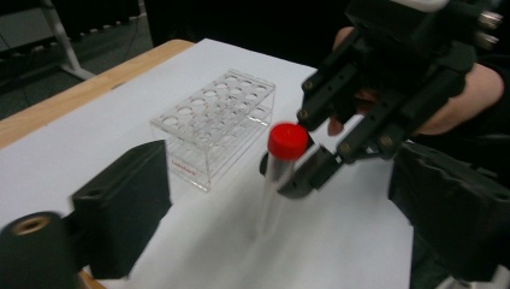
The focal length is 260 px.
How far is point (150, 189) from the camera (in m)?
0.088
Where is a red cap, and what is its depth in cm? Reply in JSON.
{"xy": [288, 141], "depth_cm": 13.8}
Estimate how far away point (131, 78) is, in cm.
52.7
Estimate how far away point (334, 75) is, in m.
0.181
